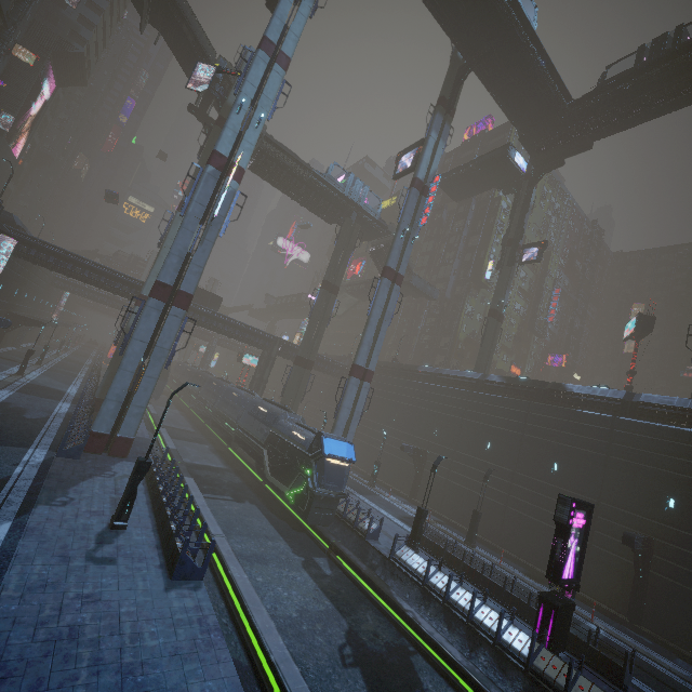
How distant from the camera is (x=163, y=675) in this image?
297 inches

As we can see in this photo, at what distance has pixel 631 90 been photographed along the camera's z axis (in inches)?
1225

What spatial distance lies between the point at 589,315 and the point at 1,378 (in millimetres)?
99099

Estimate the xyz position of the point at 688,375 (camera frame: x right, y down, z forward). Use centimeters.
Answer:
(6596, 573, 6669)

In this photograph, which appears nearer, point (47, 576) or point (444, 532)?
point (47, 576)

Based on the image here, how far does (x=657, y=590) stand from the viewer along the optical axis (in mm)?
20281

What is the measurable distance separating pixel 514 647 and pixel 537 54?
43.1 metres

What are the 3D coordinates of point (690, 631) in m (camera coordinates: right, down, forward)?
(18.76, 15.58, 18.84)

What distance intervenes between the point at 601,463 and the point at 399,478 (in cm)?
1915

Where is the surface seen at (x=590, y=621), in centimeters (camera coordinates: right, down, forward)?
(1298, 1459, 1834)

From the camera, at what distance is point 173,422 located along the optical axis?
39.2m

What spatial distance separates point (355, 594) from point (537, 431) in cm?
2025

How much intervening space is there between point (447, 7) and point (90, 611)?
4380 centimetres

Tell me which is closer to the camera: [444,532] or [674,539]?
[674,539]

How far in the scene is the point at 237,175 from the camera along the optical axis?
22422mm

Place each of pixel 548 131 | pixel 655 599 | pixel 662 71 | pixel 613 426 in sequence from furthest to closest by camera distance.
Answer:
pixel 548 131 → pixel 662 71 → pixel 613 426 → pixel 655 599

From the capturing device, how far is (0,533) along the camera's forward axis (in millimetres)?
10297

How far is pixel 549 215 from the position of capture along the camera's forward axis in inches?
2660

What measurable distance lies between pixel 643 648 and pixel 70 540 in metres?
25.9

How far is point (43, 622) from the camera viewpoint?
788cm

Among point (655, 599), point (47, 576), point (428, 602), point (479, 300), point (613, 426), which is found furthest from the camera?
point (479, 300)

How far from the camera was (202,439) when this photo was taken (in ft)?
117
